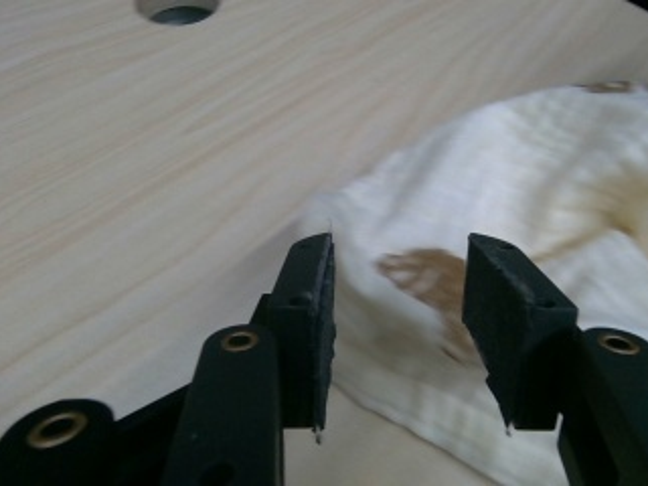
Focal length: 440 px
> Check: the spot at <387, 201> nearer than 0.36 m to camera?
Yes.
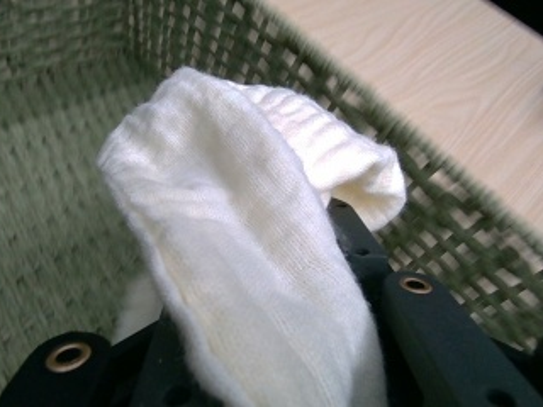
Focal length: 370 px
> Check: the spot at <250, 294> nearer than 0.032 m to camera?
No.
